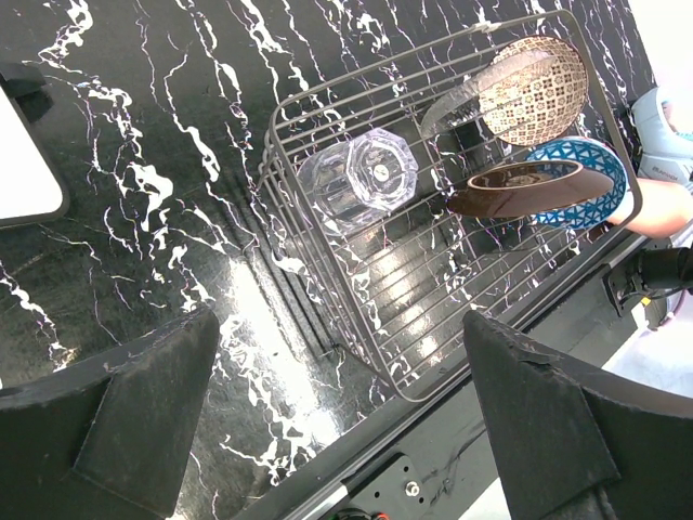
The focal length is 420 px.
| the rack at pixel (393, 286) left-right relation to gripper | right |
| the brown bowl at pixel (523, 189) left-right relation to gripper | right |
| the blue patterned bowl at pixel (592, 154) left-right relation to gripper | right |
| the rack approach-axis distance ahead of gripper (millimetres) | 199 |
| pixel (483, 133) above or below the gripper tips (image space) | above |
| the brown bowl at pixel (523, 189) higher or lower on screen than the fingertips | higher |
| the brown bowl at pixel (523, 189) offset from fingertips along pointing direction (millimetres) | 221 |
